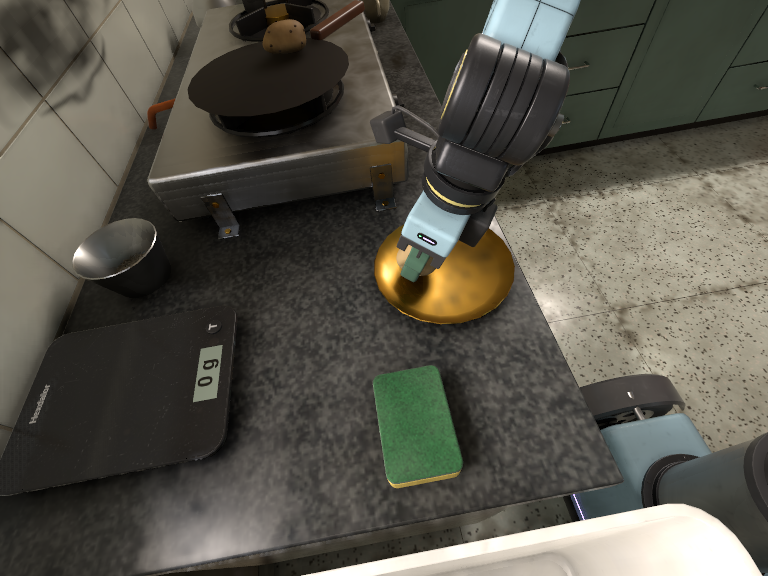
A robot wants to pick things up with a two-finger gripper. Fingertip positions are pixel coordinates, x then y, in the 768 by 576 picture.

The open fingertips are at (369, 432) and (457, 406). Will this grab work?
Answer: Yes

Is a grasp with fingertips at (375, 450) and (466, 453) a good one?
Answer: Yes

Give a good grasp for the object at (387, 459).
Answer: [[370, 435], [460, 418]]

